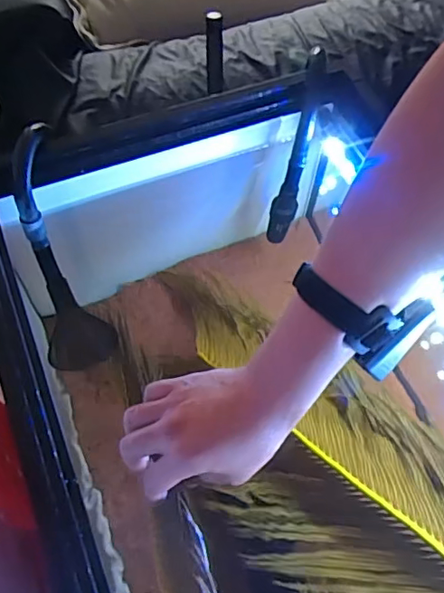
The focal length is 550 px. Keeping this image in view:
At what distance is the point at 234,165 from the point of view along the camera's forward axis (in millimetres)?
630

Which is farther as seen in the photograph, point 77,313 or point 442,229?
point 77,313

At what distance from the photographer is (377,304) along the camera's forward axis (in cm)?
36.2

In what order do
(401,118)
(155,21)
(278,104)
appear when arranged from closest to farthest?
1. (401,118)
2. (278,104)
3. (155,21)

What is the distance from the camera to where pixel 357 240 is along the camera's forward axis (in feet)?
1.174

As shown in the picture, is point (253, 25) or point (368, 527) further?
point (253, 25)

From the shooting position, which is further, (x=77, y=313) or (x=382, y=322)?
(x=77, y=313)

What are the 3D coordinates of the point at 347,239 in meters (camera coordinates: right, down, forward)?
(0.081, -0.037, 0.360)

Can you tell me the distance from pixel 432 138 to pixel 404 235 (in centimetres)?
5.9

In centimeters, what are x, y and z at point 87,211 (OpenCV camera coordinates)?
(-14.6, -9.1, 60.4)

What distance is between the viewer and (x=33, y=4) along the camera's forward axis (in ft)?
2.997

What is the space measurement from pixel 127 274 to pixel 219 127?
0.760 ft

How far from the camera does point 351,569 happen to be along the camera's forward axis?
0.492 metres

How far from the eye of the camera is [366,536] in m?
0.499

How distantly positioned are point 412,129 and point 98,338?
1.089ft

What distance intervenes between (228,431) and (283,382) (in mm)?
52

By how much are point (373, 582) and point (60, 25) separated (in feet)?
3.032

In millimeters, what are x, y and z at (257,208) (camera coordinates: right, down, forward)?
(43, -108, 688)

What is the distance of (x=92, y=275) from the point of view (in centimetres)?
68.1

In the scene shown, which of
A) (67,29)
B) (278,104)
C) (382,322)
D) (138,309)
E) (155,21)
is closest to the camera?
(382,322)

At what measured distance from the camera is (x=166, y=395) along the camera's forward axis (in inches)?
17.00

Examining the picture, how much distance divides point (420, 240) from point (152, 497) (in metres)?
0.272

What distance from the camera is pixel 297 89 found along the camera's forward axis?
0.561 meters
